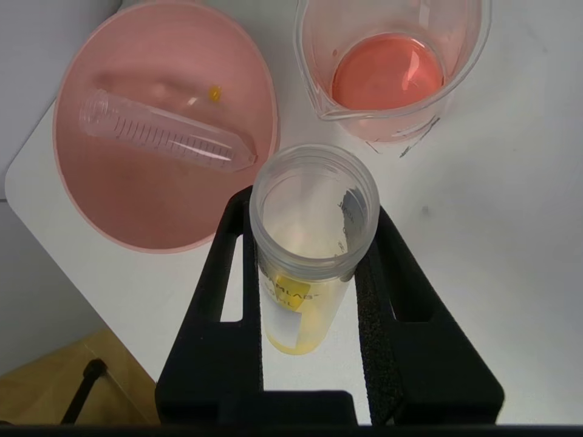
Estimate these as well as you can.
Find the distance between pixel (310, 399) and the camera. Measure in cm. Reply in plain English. The camera sees pixel (310, 399) at a depth of 6.3 centimeters.
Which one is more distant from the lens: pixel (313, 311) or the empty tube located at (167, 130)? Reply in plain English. Checking pixel (313, 311) against the empty tube located at (167, 130), the farther from the camera turns out to be the empty tube located at (167, 130).
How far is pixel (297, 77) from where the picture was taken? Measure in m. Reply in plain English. Pixel (297, 77) is at a depth of 0.281 meters.
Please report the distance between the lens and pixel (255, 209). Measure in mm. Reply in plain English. Pixel (255, 209) sits 100 millimeters from the camera.
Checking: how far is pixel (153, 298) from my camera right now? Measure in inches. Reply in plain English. Measured from the camera, pixel (153, 298) is 12.5 inches away.
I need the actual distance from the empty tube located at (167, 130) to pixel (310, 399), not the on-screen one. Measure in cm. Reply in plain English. The distance from the empty tube located at (167, 130) to pixel (310, 399) is 23.3 centimeters.
